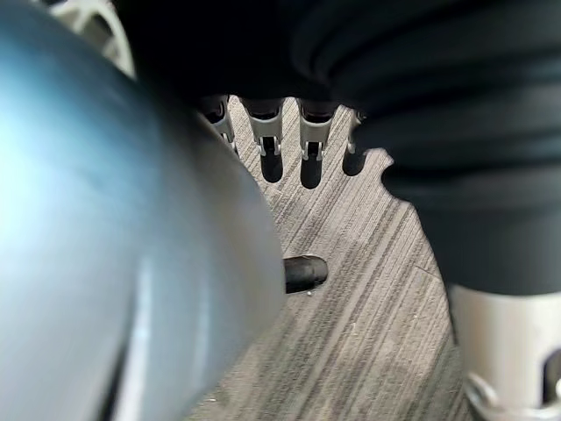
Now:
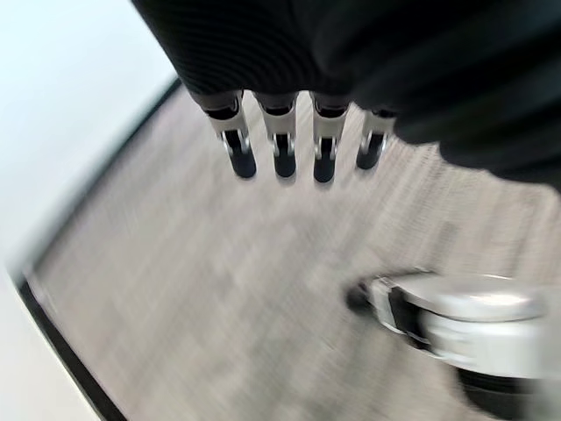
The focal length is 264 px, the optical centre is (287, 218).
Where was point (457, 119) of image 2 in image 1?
on the gripper
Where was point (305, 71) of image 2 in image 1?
on the gripper
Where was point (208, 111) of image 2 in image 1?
on the gripper
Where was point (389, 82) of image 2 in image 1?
on the gripper
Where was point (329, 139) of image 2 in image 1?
on the gripper
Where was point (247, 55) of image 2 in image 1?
on the gripper
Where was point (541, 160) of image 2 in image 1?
on the gripper
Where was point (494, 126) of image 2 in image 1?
on the gripper
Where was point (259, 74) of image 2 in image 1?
on the gripper
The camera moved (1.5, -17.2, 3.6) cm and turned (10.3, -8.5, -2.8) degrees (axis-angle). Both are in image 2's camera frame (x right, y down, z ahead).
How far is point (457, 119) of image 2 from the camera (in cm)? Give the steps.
Same point in image 1: it moves with the camera, so can't triangulate
Depth ≈ 6.5 cm
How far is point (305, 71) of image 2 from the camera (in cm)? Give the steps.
Same point in image 1: it moves with the camera, so can't triangulate
Depth ≈ 7.9 cm
